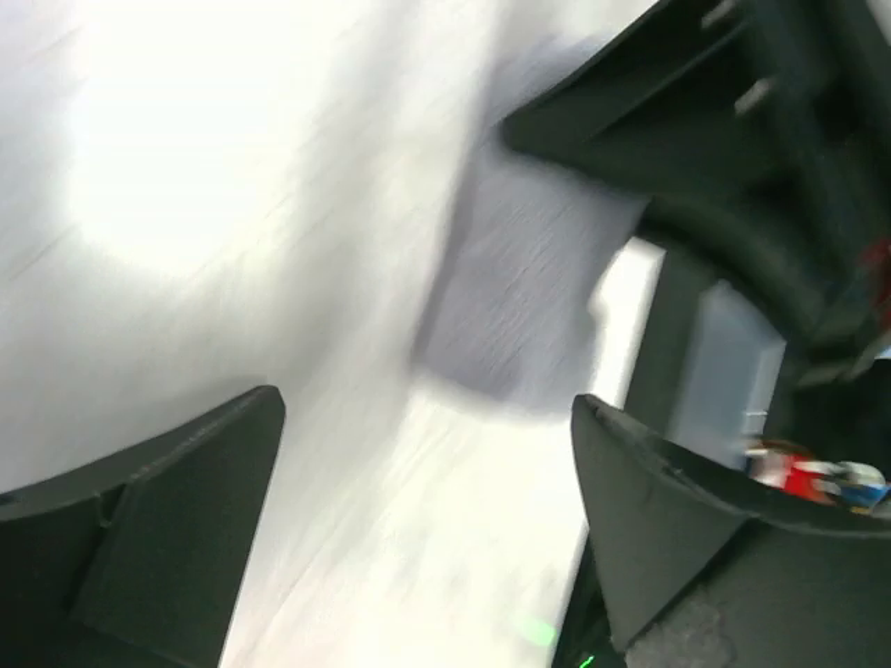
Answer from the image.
Verify: TCP axis passes within 1.5 centimeters of the light grey terry towel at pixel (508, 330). Return a boolean.
Answer:
False
How far must I push the gripper forward so the fingertips line up with the light grey terry towel?
Answer:
3.0 centimeters
